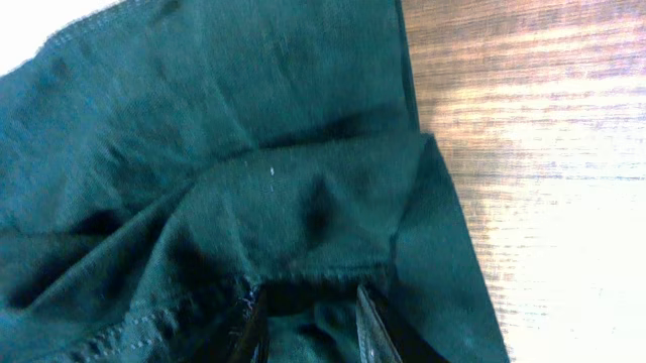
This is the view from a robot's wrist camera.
Measured only along the gripper's pointing direction, how far away from the fingertips is the dark fabric at pixel x=223, y=169? Use cm. Round it. Format: JSON
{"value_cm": 3}
vertical distance from gripper axis to the dark fabric at pixel x=223, y=169 (end-effector frame)? Use cm. Round it. Format: JSON Count down as positive.
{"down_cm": -3}
Q: lateral offset of the dark fabric at pixel x=223, y=169 from the end effector's fingertips. Use cm. Round it. Format: JSON Positive means right.
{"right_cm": -3}
